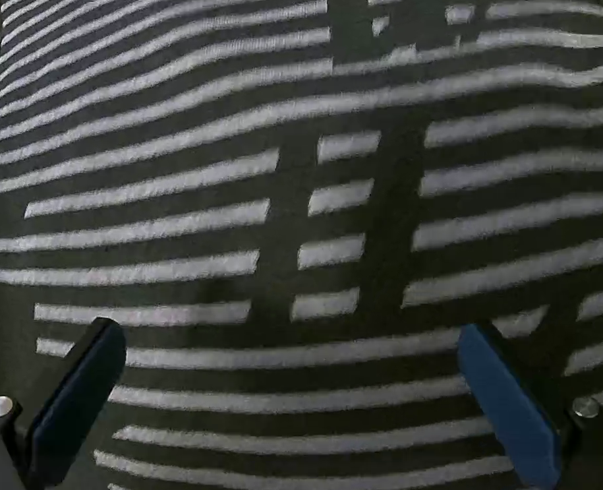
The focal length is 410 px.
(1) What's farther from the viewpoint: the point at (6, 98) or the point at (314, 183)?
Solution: point at (6, 98)
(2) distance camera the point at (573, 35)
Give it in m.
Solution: 0.119
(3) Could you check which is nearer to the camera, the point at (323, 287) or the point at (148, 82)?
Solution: point at (323, 287)
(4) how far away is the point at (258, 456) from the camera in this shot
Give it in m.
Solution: 0.138
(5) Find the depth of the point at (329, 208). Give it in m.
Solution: 0.139
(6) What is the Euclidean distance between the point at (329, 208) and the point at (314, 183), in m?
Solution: 0.010
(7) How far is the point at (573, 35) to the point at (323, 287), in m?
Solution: 0.143
